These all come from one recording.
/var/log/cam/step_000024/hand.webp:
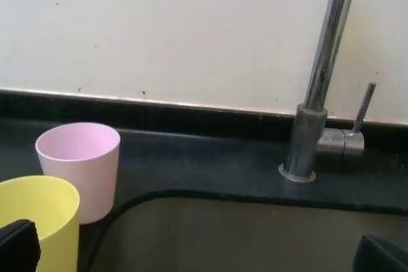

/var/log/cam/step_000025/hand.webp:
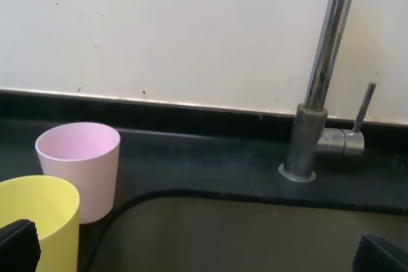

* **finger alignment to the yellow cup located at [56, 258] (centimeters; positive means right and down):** [-9.7, 10.7]
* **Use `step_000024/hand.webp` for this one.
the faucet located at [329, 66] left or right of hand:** right
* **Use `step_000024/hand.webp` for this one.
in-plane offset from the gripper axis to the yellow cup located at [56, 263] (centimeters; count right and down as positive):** [-9.8, 11.2]
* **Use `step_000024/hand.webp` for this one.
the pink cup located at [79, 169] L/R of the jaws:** left
